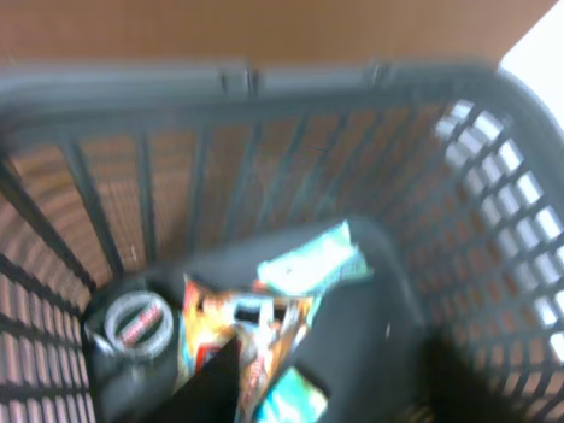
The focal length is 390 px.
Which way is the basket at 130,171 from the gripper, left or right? The basket at 130,171? left.
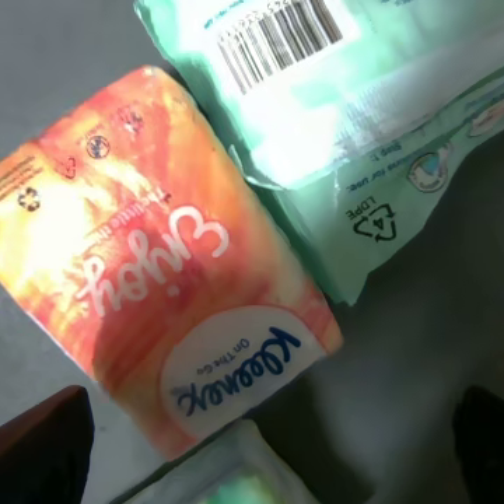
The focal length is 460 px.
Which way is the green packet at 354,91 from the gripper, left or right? The green packet at 354,91? right.
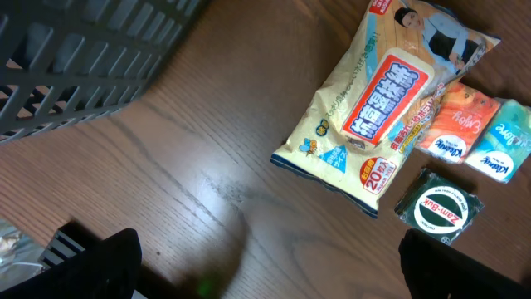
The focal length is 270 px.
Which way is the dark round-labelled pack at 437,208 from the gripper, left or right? The dark round-labelled pack at 437,208? right.
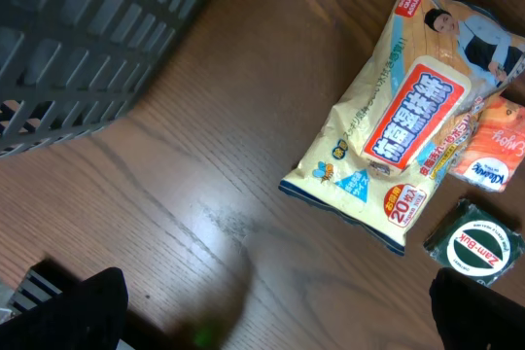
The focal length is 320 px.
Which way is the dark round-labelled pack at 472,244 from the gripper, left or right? The dark round-labelled pack at 472,244? right.
